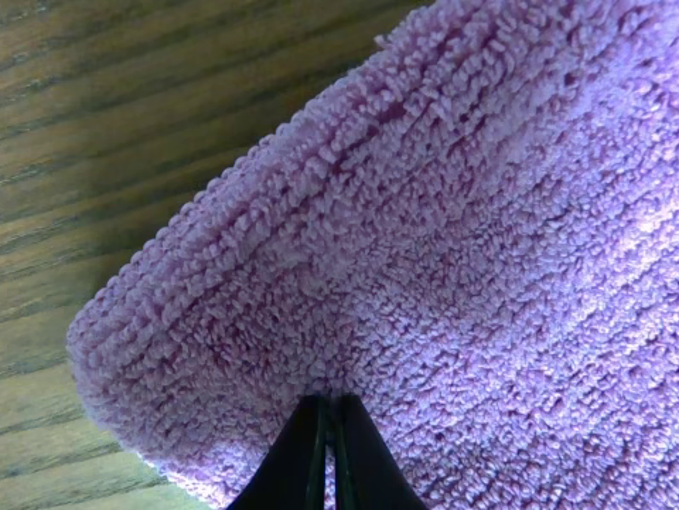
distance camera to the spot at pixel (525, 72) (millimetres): 75
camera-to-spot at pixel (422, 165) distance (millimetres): 79
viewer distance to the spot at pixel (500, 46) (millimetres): 74
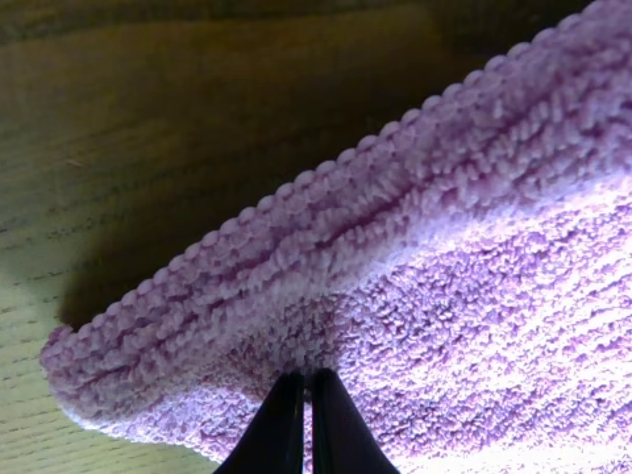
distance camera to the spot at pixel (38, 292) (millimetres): 66
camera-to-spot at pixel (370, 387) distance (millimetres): 92
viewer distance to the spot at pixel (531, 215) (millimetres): 63
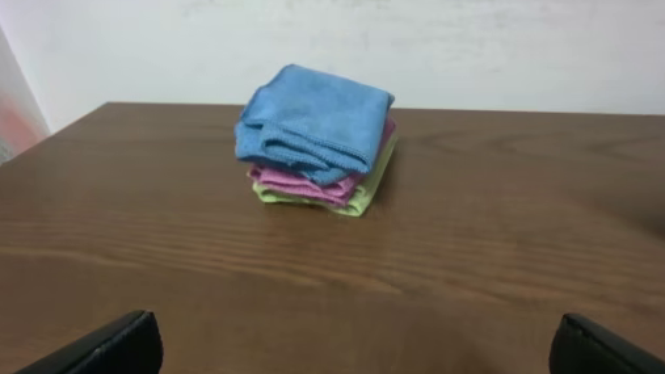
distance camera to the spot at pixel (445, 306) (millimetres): 306
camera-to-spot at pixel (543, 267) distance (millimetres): 330
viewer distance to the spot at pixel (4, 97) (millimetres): 768
